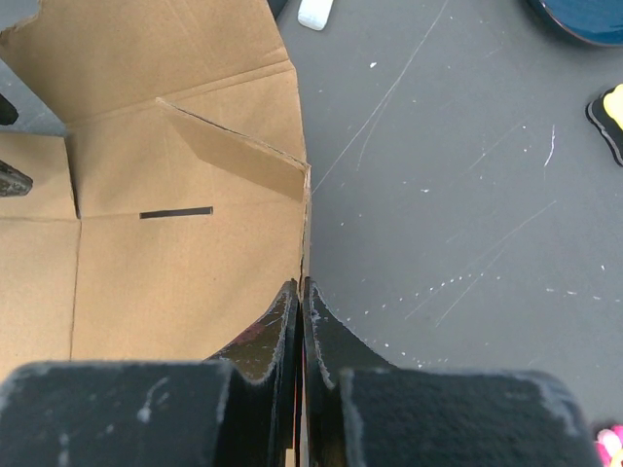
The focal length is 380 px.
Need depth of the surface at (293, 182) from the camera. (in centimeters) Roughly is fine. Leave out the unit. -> 18
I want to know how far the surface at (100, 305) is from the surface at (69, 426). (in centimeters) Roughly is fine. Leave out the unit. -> 24
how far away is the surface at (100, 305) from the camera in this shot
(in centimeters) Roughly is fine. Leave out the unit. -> 24
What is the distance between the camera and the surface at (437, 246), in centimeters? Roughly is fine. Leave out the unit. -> 31
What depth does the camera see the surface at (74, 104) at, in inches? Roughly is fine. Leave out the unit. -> 9
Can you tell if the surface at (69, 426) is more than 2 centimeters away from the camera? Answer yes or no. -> Yes
